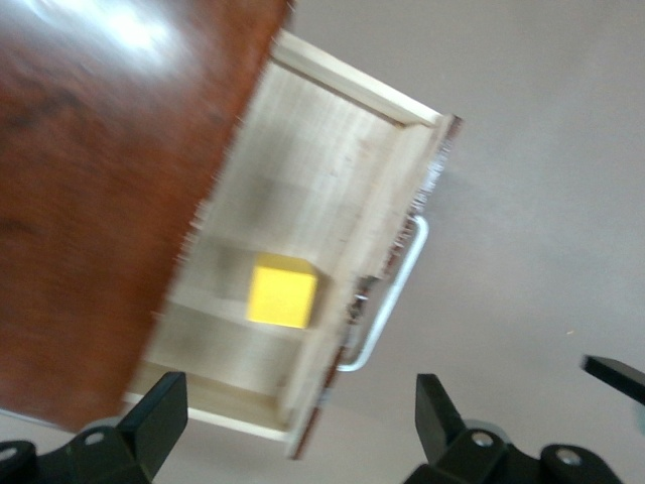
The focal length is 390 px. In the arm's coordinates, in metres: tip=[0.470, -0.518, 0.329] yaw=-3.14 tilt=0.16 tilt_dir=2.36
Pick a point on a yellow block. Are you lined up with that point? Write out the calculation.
Yellow block: at (283, 284)
Going straight down, the gripper lands at: (290, 282)
Gap right in the image ~ -0.005 m
Gap up in the image ~ -0.002 m
Image right, in the arm's axes = (cos(yaw), sin(yaw)) = (cos(-3.14), sin(-3.14)) = (-1.000, -0.002)
Image up, in the arm's axes = (-sin(yaw), cos(yaw)) = (0.002, -1.000)
Move = gap right * image right + gap up * image up = -0.005 * (-1.000, -0.002) + (-0.002) * (0.002, -1.000) = (0.005, 0.002) m
Target = tip + move = (0.470, -0.518) + (0.005, 0.002) = (0.475, -0.516) m
Length of the move = sqrt(0.005**2 + 0.002**2) = 0.005 m
Lined up (within 0.02 m)? 0.005 < 0.02, so yes
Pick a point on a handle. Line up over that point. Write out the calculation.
Handle: at (357, 363)
Going straight down, the gripper lands at: (290, 282)
Gap right in the image ~ 0.061 m
Gap up in the image ~ -0.090 m
Image right, in the arm's axes = (cos(yaw), sin(yaw)) = (cos(-3.14), sin(-3.14)) = (-1.000, -0.002)
Image up, in the arm's axes = (-sin(yaw), cos(yaw)) = (0.002, -1.000)
Move = gap right * image right + gap up * image up = 0.061 * (-1.000, -0.002) + (-0.090) * (0.002, -1.000) = (-0.061, 0.090) m
Target = tip + move = (0.470, -0.518) + (-0.061, 0.090) = (0.409, -0.428) m
Length of the move = sqrt((-0.061)**2 + 0.090**2) = 0.109 m
Lined up already (within 0.02 m)? 0.109 >= 0.02, so no
